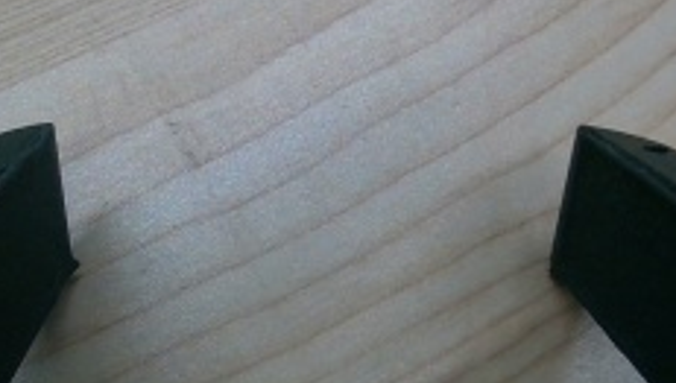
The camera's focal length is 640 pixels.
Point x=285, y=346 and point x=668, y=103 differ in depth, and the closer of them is point x=285, y=346.
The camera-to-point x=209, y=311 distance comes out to 99 millimetres.
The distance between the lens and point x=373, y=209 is 109 millimetres.
